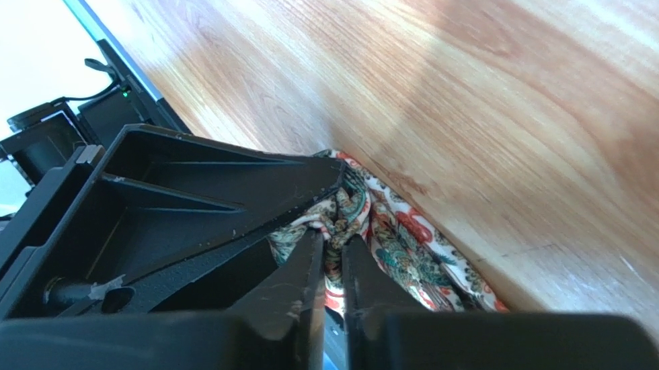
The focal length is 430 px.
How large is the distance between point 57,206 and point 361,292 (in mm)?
117

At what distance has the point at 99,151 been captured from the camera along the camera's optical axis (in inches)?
6.30

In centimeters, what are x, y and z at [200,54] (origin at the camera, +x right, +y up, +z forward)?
(-7.0, 7.1, 23.7)

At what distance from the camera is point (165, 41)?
0.289 m

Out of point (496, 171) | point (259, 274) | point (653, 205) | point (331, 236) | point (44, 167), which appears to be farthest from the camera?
point (44, 167)

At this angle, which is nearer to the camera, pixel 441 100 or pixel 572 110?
pixel 572 110

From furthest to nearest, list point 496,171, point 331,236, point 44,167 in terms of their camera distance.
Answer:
point 44,167 → point 331,236 → point 496,171

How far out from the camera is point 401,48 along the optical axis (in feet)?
0.331

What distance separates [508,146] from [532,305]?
4.9cm

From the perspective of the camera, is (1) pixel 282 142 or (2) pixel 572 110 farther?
(1) pixel 282 142

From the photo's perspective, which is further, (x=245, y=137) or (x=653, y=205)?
(x=245, y=137)

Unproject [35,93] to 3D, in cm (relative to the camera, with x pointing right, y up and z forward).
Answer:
(-48.3, 15.2, 71.8)

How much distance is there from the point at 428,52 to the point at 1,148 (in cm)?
45.8

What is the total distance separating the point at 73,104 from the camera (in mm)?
472

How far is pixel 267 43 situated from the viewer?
0.159 metres

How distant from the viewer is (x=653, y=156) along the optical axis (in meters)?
0.066

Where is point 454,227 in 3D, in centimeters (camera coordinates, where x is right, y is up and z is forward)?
(3.6, -1.2, 12.4)

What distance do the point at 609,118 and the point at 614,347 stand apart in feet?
0.162

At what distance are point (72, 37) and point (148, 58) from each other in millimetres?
452

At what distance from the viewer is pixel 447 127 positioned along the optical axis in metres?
0.103

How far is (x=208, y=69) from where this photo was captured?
244 millimetres

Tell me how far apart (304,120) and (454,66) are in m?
0.089

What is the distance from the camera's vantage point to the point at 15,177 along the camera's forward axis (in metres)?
0.416
